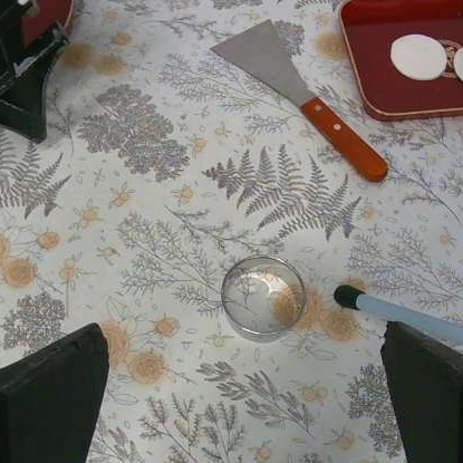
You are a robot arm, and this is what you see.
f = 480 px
[request] Using column numbers that increase to the right, is the column of the dough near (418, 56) the bigger number compared with the orange handle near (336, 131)?
[reply] yes
[request] Cropping slivers off the image's lower edge, which object is lost sooner, the dough or the orange handle?
[reply] the orange handle
[request] Should I tell a person facing the camera to turn to their left from the dough to find the orange handle?
[reply] no
